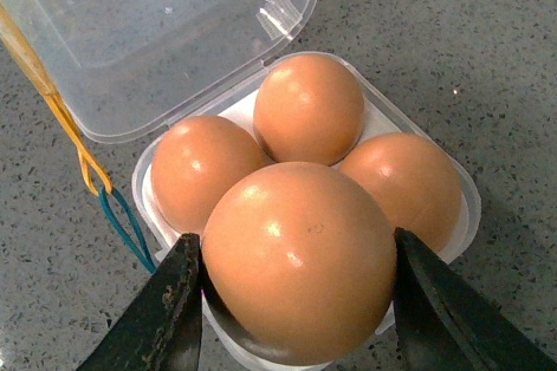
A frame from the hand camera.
Operator: Ignore everything else; how wide is the egg at [299, 243] in centimeters?
Robot: 3.6
Operator: Camera-to-egg at [299, 243] range in centimeters?
Robot: 8.4
